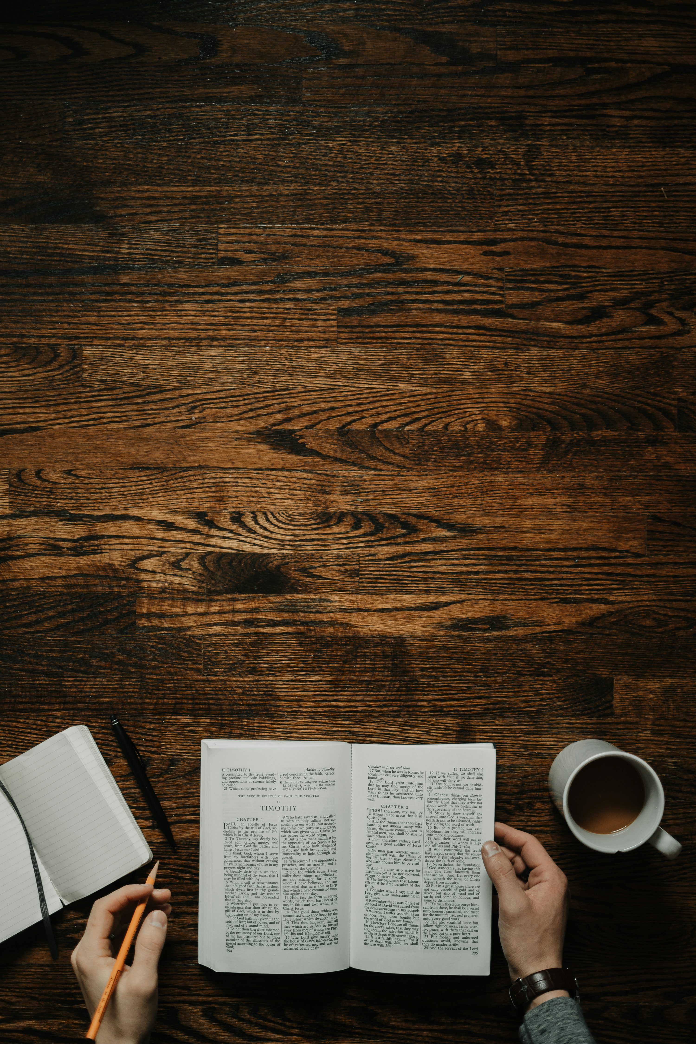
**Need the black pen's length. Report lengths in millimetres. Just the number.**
137

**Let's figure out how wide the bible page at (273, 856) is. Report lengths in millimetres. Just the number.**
133

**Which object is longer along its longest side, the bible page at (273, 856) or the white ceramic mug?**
bible page

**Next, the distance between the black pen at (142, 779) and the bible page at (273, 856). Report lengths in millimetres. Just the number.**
138

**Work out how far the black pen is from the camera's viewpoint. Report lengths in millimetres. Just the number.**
688

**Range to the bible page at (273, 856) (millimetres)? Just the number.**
672

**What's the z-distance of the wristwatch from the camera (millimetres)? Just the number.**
615

